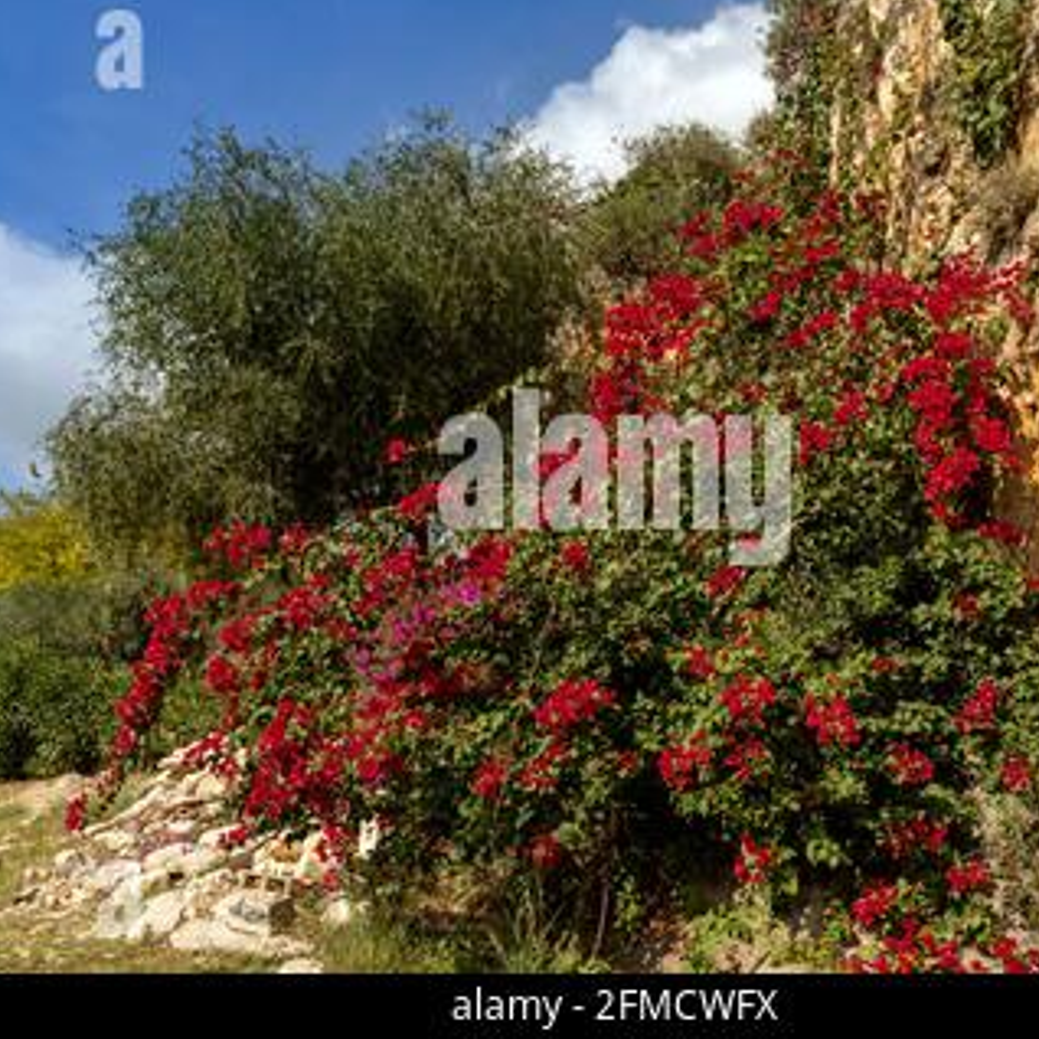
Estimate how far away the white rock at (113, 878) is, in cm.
779.5
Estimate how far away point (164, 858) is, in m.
7.818
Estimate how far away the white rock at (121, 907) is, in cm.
691.8
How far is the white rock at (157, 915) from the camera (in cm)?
670.5
